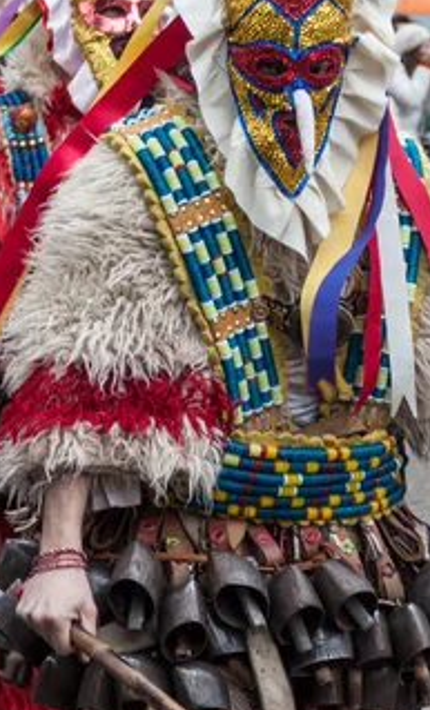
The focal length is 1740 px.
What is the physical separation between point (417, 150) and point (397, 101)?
906 cm

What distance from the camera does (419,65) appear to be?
1225cm

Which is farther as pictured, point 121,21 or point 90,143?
point 121,21

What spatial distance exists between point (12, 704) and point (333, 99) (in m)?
1.46

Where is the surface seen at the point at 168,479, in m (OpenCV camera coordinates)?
(-0.07, 0.19, 2.61)

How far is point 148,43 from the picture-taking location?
2.93 m

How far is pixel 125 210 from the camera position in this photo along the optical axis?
8.87 feet

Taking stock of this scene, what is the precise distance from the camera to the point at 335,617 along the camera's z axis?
8.64 ft

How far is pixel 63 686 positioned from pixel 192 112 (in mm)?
932

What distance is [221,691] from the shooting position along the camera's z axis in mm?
2569

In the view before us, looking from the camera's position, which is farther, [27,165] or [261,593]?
[27,165]

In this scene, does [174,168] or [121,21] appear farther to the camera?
[121,21]

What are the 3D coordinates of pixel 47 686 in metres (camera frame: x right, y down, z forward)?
(-0.25, 0.49, 2.62)

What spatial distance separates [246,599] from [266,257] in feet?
1.81

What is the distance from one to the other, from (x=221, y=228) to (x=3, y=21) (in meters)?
1.72

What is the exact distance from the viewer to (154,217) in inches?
106

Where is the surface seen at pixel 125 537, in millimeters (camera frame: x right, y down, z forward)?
(-140, 287, 2763)

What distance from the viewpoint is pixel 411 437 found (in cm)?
296

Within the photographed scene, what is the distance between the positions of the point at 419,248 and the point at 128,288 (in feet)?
1.68

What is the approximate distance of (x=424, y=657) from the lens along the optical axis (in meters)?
2.69

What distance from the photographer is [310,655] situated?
2.63 m
